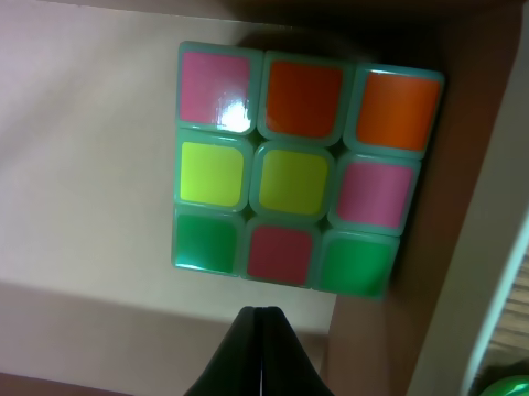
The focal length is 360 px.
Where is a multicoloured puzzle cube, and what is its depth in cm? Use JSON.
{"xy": [302, 165], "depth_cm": 7.9}
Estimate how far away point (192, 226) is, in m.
0.088
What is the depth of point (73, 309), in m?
0.176
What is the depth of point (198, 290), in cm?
16.4
